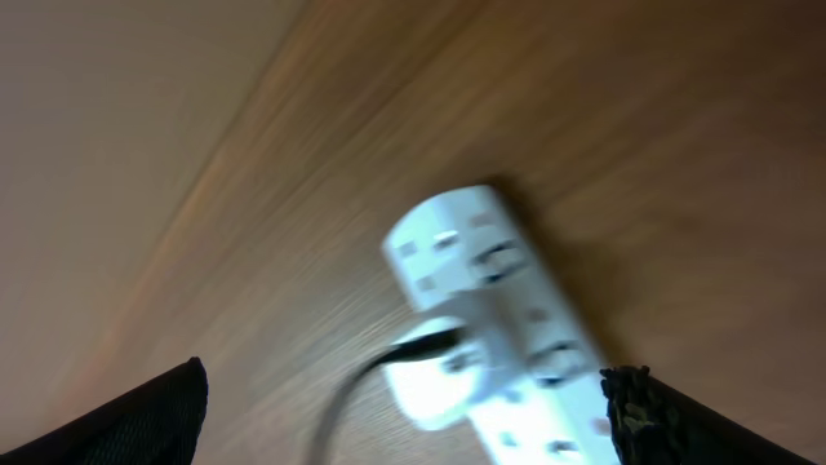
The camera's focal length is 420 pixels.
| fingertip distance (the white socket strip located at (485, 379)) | 88 millimetres |
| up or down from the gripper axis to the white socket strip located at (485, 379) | down |
